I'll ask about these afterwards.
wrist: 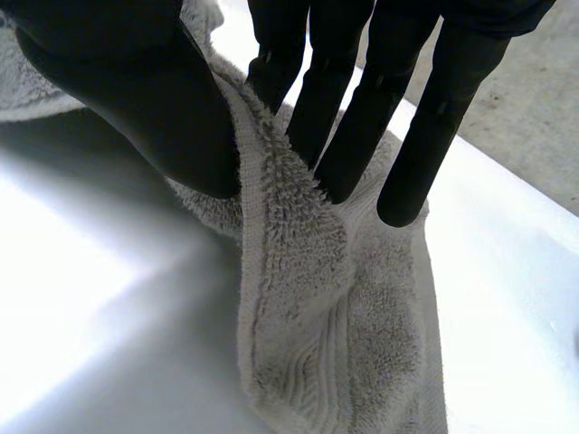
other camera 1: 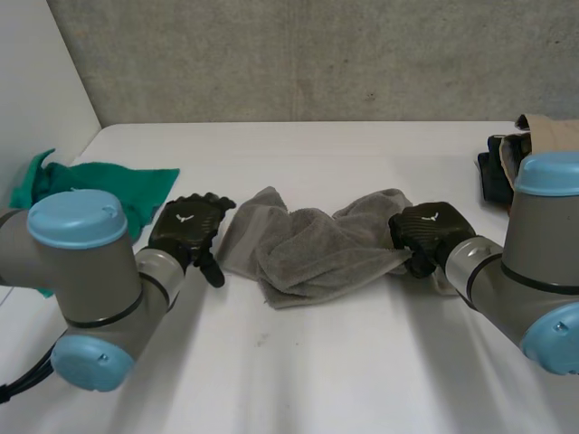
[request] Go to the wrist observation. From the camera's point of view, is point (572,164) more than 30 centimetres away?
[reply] yes
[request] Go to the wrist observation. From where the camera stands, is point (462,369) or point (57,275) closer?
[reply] point (57,275)
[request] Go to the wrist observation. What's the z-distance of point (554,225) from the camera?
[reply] ~45.3 centimetres
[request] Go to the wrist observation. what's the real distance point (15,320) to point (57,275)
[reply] ~2.3 centimetres
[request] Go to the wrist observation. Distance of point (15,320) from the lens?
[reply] ~13.8 centimetres
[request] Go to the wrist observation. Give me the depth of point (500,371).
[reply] ~22.0 centimetres
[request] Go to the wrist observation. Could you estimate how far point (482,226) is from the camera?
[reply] ~35.4 centimetres
